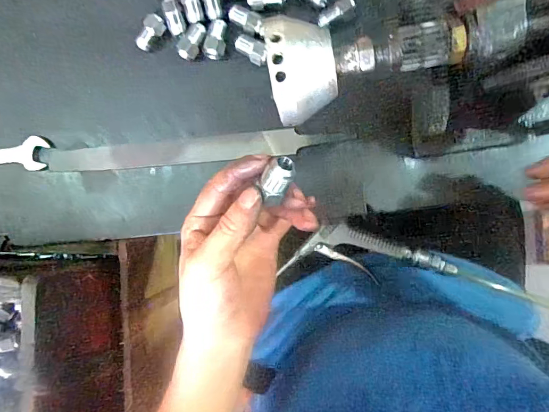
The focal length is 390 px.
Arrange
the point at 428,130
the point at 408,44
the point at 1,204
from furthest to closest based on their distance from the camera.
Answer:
1. the point at 1,204
2. the point at 428,130
3. the point at 408,44

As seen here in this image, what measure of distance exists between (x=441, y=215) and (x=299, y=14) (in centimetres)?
26.4

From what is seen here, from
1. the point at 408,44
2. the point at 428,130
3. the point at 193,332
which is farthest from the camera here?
the point at 428,130

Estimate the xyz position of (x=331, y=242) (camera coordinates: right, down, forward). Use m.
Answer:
(0.070, 0.045, 0.475)

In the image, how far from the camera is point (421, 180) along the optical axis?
13.82 inches

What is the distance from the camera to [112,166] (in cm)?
38.3

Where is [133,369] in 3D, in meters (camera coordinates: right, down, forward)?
(-0.169, 0.197, 0.462)

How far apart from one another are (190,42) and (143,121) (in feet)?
0.284

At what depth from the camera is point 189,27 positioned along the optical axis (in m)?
0.362

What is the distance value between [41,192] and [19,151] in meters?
0.048

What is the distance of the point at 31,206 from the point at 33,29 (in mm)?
180

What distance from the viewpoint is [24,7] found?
0.382 metres

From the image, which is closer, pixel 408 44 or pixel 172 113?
pixel 408 44

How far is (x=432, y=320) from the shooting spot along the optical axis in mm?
413

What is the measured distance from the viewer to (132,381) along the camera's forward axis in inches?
18.16

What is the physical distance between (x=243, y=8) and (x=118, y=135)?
0.170 metres

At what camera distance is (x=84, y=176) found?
39.0 cm

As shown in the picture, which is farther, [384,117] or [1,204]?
[1,204]

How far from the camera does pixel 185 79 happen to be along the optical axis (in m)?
0.366

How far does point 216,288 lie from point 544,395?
0.280 metres

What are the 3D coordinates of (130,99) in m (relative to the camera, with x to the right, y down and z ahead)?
(-0.141, -0.104, 0.378)

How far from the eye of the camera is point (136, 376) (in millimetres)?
466

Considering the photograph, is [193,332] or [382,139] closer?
[193,332]
